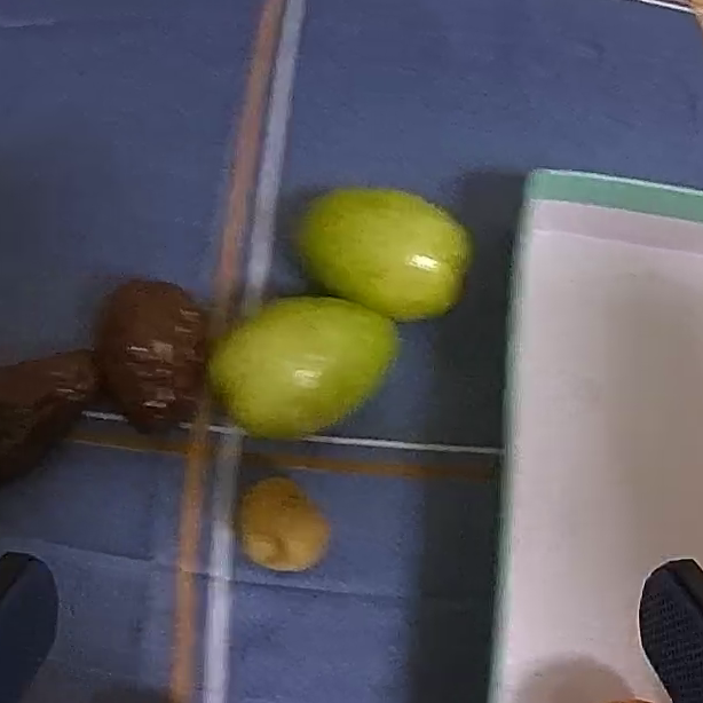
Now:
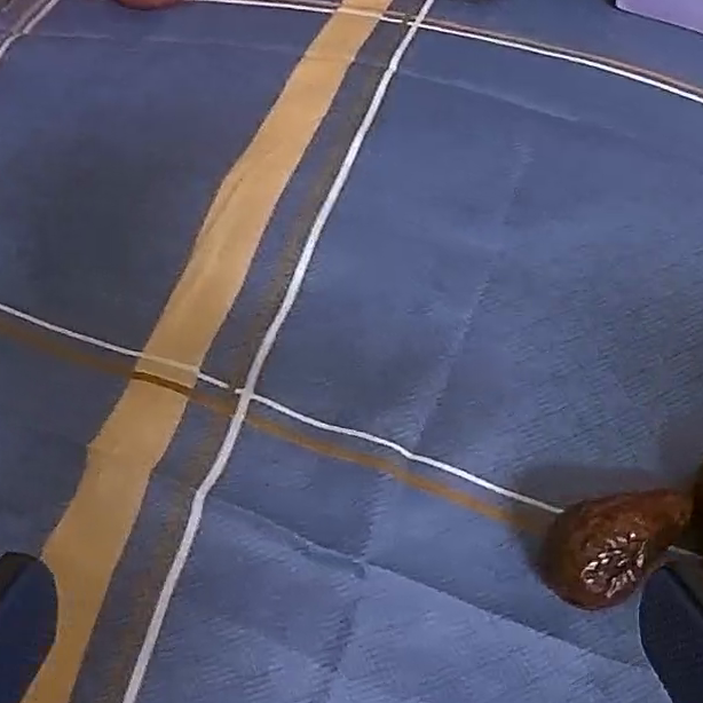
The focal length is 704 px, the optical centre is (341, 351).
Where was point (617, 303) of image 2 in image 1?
[58, 182]
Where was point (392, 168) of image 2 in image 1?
out of view
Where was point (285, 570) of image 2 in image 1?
out of view
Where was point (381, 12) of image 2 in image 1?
out of view
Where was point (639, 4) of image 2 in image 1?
out of view
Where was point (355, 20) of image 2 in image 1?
out of view
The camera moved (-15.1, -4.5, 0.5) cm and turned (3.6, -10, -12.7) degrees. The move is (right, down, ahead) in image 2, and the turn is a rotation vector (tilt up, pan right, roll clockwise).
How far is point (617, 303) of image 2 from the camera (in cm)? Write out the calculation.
Same point in image 1: (58, 182)
Lens distortion: too large to triangulate
Estimated depth ≈ 25.1 cm
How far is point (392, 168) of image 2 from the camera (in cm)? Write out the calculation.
Same point in image 1: out of view, so can't triangulate
Estimated depth ≈ 28.7 cm
